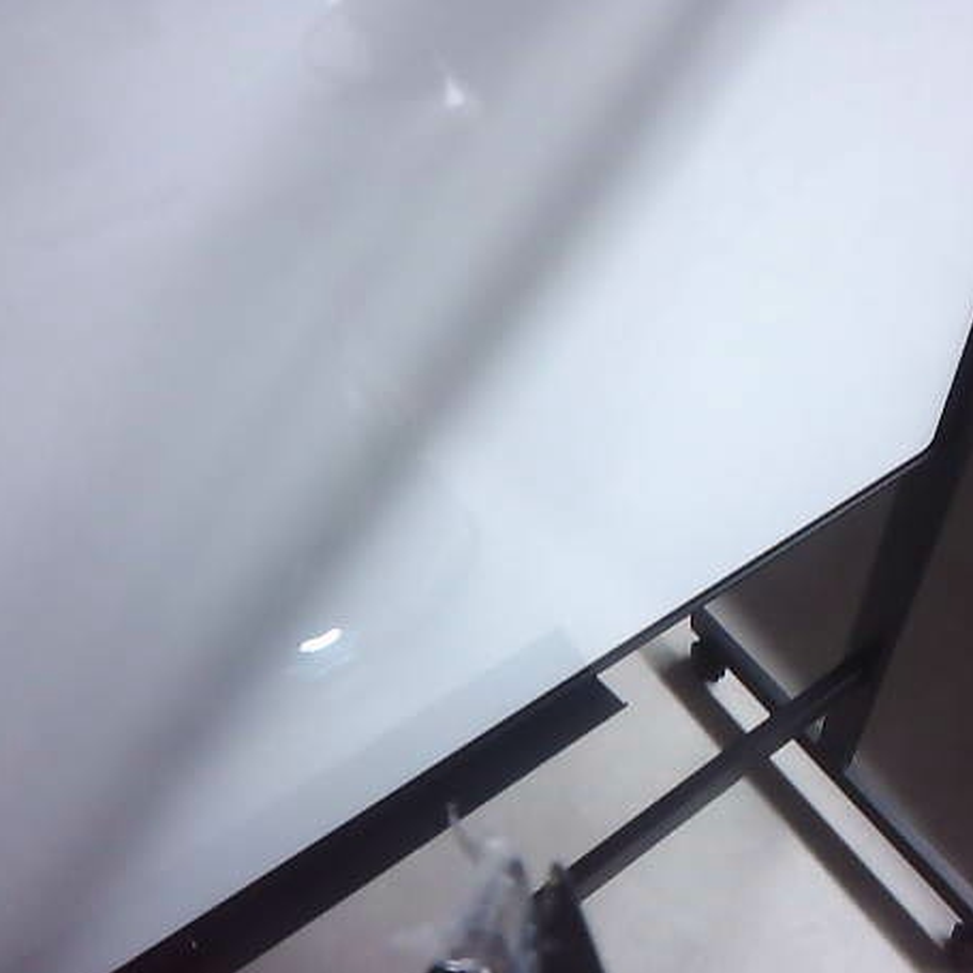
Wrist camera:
Relative to my fingertips, how far to the side is the whiteboard located at 388,345?
(A) 7.8 cm right
(B) 7.8 cm left
B
Tell me the distance from the viewpoint to the whiteboard located at 388,345.
(A) 67.6 cm
(B) 34.8 cm
B
